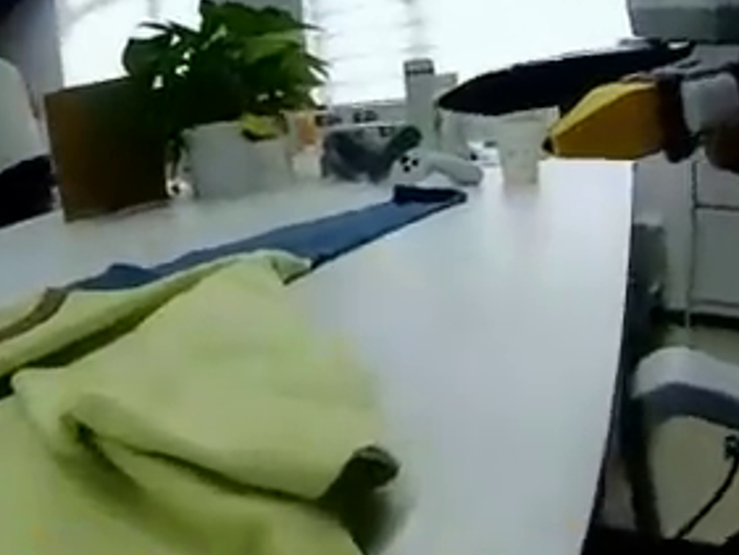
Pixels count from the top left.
Distance to pixel (348,103) exceeds distance to the yellow-green garment at (180,435) by how much? Approximately 99.6 inches
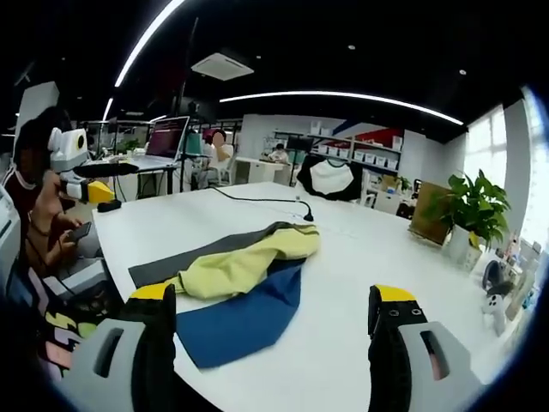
Distance to pixel (240,57) exceeds distance to the table at (343,257) by how much? Approximately 72.2 inches
